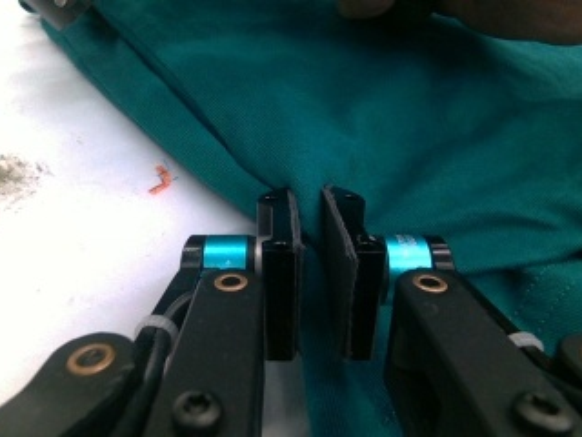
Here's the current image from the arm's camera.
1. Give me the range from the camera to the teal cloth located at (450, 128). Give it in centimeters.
13.1 cm
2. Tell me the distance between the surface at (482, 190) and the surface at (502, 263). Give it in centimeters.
2.3 cm
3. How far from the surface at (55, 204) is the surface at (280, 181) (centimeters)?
6.8 cm
